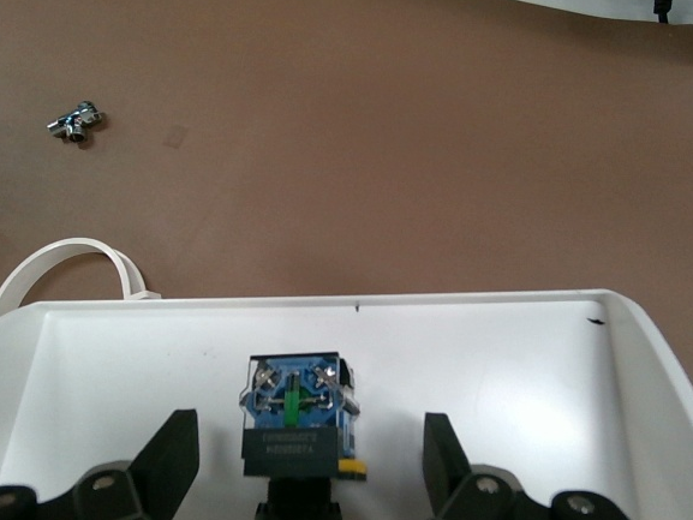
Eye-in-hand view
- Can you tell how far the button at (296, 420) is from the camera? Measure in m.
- Approx. 0.151 meters.
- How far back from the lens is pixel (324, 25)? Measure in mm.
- Approx. 531 millimeters.
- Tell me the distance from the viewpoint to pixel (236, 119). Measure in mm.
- Approx. 511 millimeters.
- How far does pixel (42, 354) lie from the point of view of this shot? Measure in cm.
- Approx. 21.5 centimeters.
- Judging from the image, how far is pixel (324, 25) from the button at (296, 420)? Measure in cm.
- Approx. 49.8 centimeters.
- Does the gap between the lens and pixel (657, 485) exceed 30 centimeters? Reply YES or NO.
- NO.
